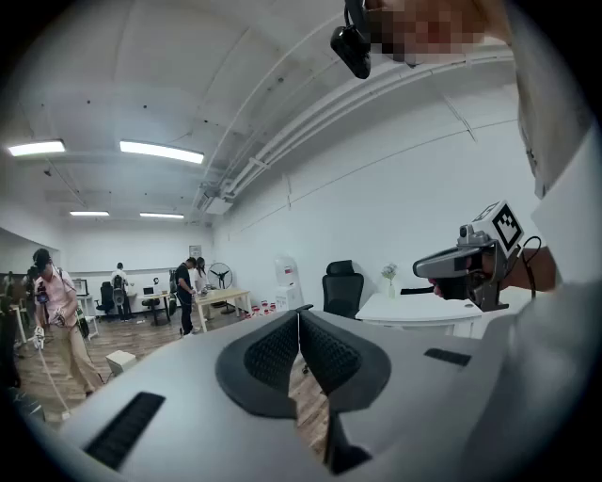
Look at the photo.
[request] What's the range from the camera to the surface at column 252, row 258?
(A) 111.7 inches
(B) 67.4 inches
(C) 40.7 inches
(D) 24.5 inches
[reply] (A)
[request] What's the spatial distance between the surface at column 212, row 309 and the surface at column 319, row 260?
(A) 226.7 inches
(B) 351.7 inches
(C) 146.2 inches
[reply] (C)
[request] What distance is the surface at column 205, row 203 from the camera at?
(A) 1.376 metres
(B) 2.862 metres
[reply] (B)
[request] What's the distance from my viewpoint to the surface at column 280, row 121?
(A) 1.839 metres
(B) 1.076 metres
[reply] (A)
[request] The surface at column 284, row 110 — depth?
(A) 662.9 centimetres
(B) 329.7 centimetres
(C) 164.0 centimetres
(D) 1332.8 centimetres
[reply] (C)
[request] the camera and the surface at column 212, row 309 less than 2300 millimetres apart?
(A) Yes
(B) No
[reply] (B)
